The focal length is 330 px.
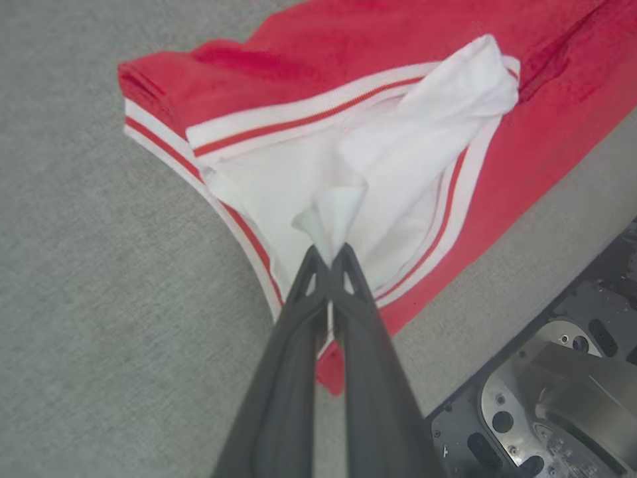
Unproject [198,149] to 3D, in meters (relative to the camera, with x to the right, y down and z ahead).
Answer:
(-0.057, -0.043, 0.157)

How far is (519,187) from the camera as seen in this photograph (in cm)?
18.5

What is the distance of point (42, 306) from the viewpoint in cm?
16.4

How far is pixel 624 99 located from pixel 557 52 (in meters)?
0.06

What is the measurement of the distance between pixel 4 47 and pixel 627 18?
1.244 ft

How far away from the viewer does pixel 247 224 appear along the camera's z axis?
0.16 meters

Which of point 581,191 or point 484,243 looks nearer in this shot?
point 484,243

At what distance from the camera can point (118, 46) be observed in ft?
0.57

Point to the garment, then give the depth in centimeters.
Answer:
[385,133], 16.2 centimeters

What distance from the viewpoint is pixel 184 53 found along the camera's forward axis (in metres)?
0.17

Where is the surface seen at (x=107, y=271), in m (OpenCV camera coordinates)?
(-0.104, 0.016, 0.167)

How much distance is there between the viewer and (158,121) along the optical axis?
6.38 inches

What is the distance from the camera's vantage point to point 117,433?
167 mm

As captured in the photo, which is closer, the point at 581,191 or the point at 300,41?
the point at 300,41

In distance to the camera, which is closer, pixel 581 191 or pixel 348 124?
pixel 348 124

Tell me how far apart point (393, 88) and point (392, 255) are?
0.09m

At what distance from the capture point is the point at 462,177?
0.17 m

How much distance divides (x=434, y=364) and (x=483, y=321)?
4.2cm
